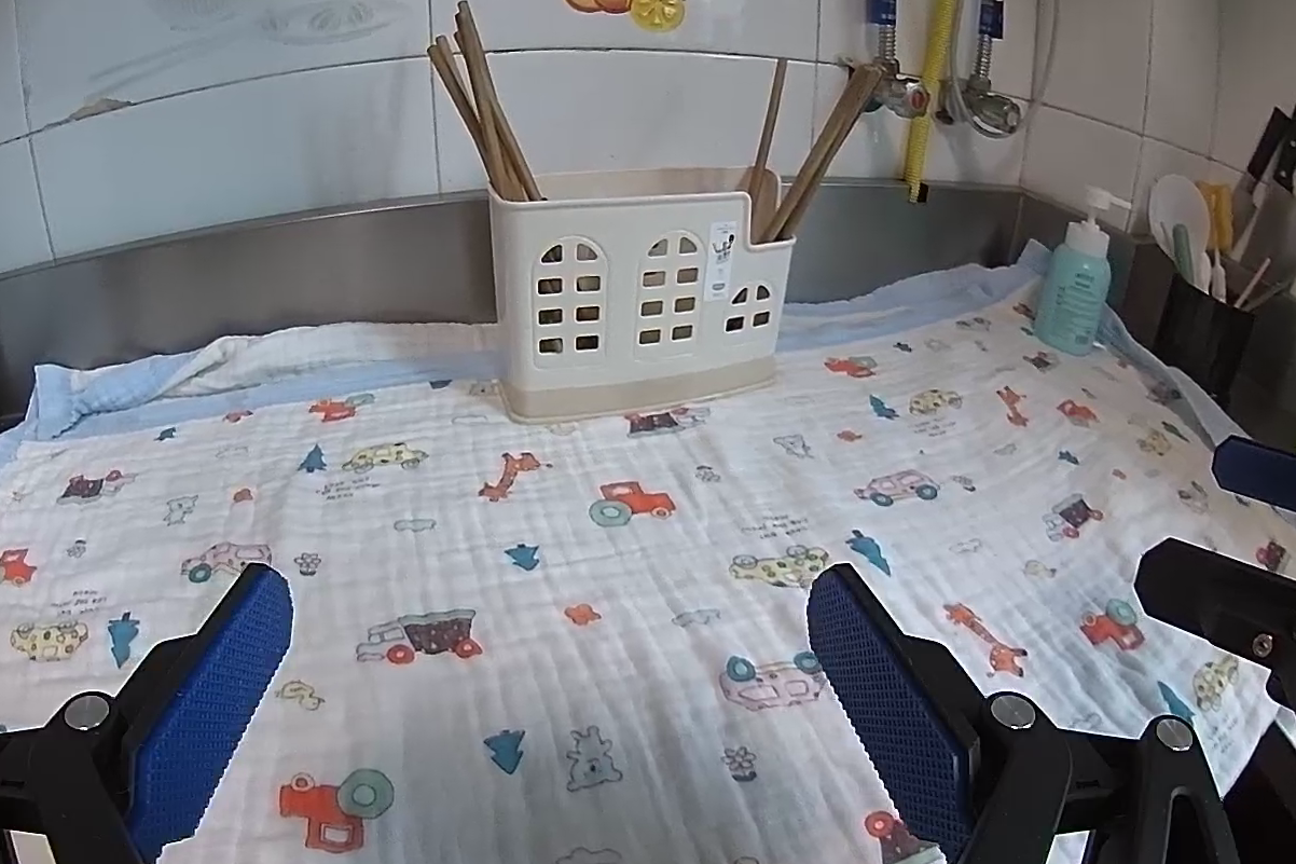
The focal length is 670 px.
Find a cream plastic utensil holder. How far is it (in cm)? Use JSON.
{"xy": [639, 298], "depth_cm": 39.1}
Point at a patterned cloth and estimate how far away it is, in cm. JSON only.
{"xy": [550, 765], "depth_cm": 21.9}
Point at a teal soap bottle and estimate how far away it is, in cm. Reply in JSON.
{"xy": [1077, 283], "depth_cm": 46.9}
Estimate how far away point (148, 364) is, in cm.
44.7
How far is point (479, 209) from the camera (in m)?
0.48
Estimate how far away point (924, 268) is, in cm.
61.0
